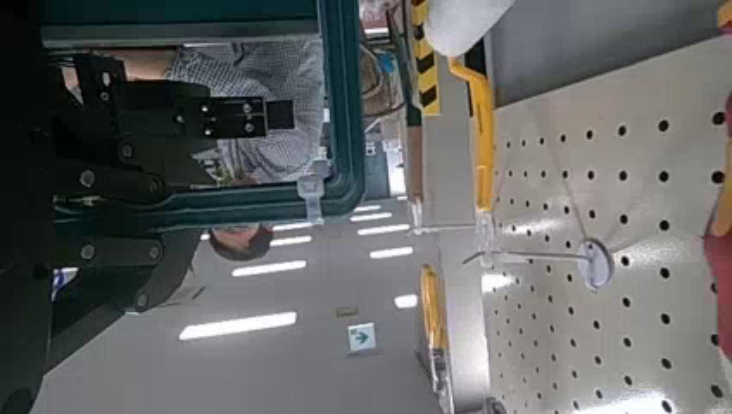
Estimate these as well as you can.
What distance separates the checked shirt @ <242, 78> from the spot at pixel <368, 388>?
About 2.780 m.

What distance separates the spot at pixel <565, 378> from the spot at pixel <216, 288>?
About 4.396 m.

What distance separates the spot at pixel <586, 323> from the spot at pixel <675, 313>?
About 0.085 m.

